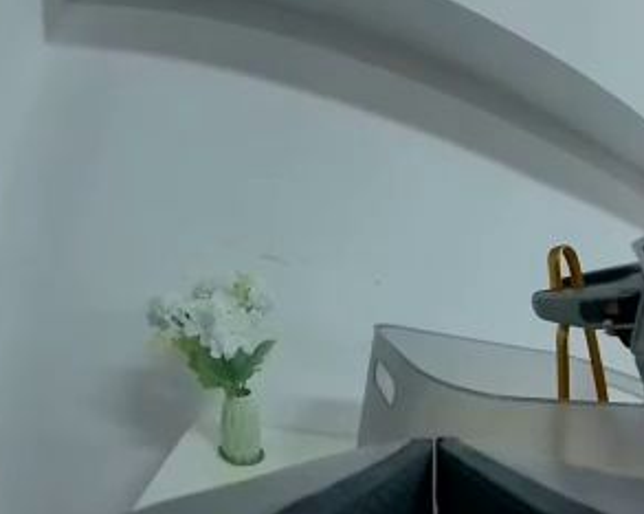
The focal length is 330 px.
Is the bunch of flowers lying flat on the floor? No, the flowers are standing upright.
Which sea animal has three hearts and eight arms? An octopus
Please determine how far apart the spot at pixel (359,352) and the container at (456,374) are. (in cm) about 18.8 centimetres
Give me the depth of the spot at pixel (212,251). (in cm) about 55.4 centimetres
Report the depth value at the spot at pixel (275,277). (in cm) about 55.7 centimetres
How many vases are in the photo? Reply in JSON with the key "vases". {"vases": 1}
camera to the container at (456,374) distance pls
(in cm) about 41.5 centimetres
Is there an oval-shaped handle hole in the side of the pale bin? Yes, there is.
